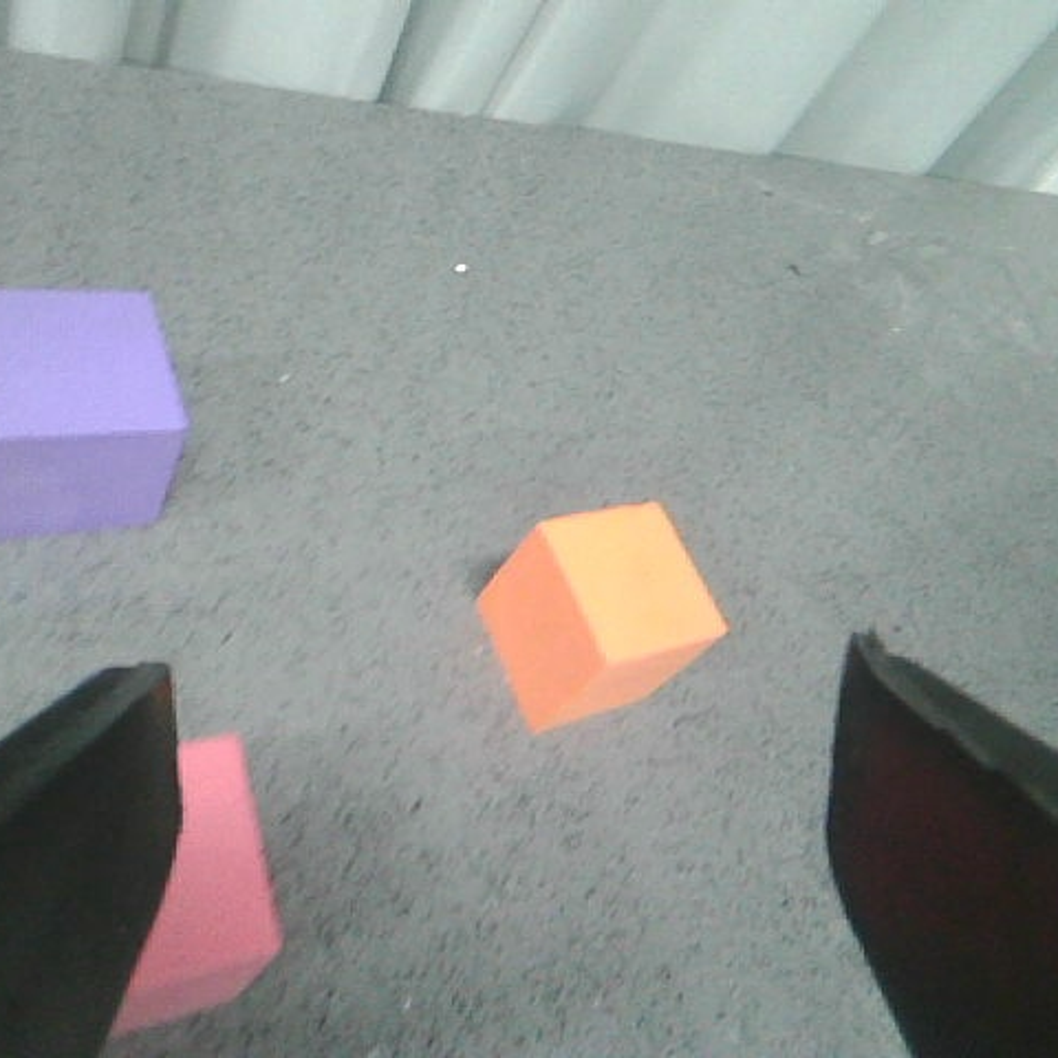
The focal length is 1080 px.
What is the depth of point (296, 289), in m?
0.500
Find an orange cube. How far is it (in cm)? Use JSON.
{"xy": [598, 609], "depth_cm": 38.1}
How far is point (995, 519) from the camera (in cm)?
61.3
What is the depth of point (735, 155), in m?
0.740
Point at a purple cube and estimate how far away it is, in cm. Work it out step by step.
Location: (69, 413)
Opposite edges: (72, 289), (72, 530)
Apparent size = 530 - 289 = 241 px
Real size ~ 8.3 cm
Distance from the camera = focal length * real size / apparent size = 1080 * 8.3 / 241 = 37.2 cm
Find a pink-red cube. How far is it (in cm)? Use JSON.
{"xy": [217, 891], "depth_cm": 28.2}
